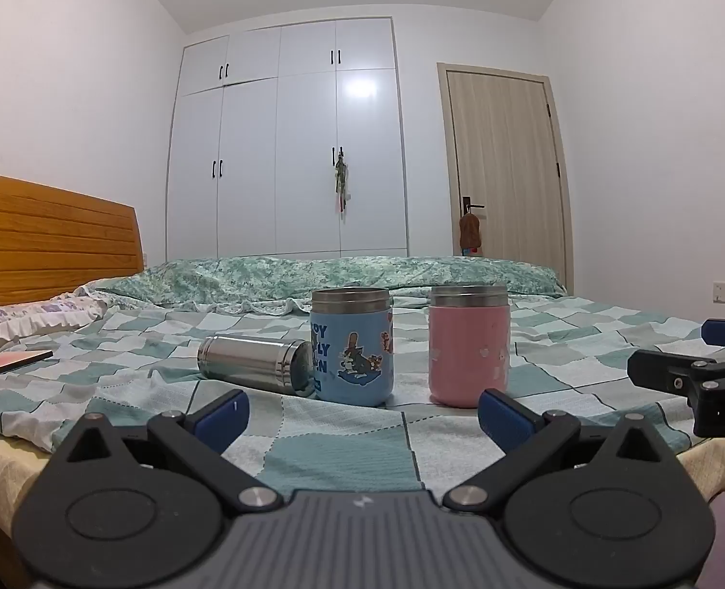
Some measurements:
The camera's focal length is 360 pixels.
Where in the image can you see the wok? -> I don't see a wok.
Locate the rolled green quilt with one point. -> x=318, y=276
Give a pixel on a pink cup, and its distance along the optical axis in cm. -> x=469, y=347, 31.9 cm
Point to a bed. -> x=125, y=382
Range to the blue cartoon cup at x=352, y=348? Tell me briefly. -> Close to 33.2 cm.
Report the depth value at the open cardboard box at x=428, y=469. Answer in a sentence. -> No open cardboard box in view, so I can't say.
